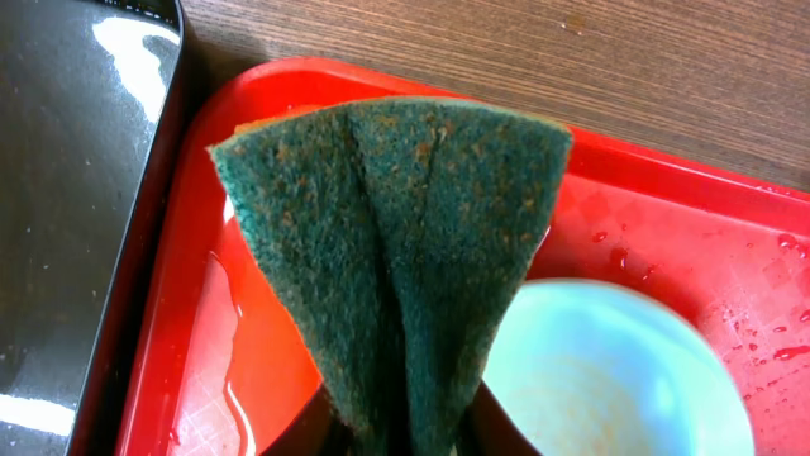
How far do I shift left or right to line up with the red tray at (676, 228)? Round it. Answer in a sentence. The sideways correction needed to align the end effector with the red tray at (676, 228) is 12 centimeters right.
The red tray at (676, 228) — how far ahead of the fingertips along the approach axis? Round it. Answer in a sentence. In the gripper's forward direction, the gap from the tips to the red tray at (676, 228) measures 10 centimeters.
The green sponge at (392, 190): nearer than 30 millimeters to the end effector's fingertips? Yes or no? no
